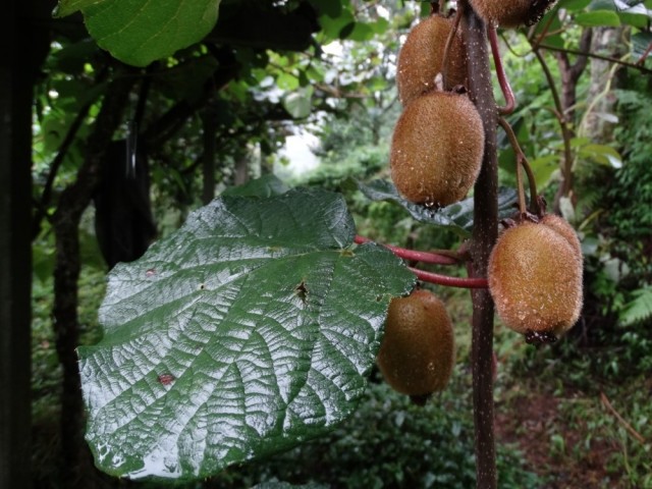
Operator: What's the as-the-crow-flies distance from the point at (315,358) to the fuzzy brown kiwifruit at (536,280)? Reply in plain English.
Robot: 135 millimeters or so.
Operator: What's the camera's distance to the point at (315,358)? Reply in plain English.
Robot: Estimated at 336 millimeters.
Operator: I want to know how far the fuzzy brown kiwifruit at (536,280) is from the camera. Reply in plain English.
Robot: 398 millimeters.
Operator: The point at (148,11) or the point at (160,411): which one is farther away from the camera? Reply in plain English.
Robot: The point at (148,11) is deeper.
